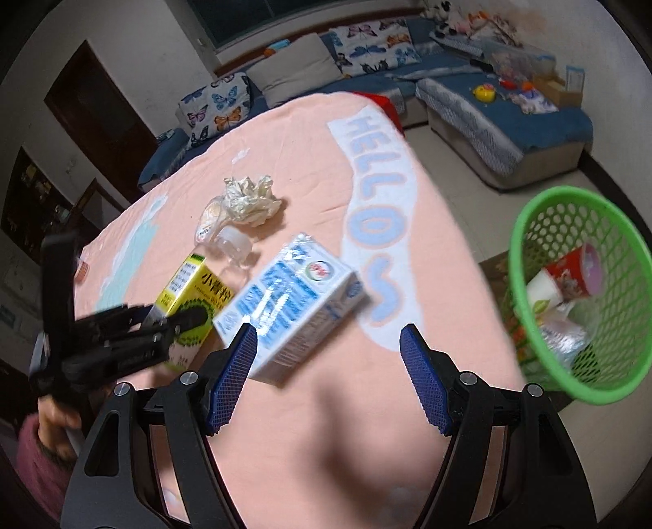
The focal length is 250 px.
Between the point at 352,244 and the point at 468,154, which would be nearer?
the point at 352,244

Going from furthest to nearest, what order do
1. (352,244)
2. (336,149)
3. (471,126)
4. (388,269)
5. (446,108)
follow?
(446,108) → (471,126) → (336,149) → (352,244) → (388,269)

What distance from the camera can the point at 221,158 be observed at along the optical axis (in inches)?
17.78

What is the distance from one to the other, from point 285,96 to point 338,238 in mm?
1693

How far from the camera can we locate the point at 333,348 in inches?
7.39

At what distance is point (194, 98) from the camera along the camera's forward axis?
1388 millimetres

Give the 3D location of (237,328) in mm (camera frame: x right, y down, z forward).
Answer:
(-68, 48, 174)

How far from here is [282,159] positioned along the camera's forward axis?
36.1cm

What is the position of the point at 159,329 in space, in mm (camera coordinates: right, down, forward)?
(-121, 48, 146)

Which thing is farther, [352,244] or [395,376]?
[352,244]

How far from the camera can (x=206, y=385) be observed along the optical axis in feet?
0.23

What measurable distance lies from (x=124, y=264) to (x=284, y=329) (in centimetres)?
47.6

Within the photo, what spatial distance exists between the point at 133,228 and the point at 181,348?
0.48 m

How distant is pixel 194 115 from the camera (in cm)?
145.5

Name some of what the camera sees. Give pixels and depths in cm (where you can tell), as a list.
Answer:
- paper cup [566,277]
- pink cloth [285,427]: 16.3 cm
- blue sofa [509,118]: 70.8 cm
- green basket [578,293]

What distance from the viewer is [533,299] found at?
24.9cm

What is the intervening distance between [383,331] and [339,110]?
1.304 ft

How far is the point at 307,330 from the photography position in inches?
6.70
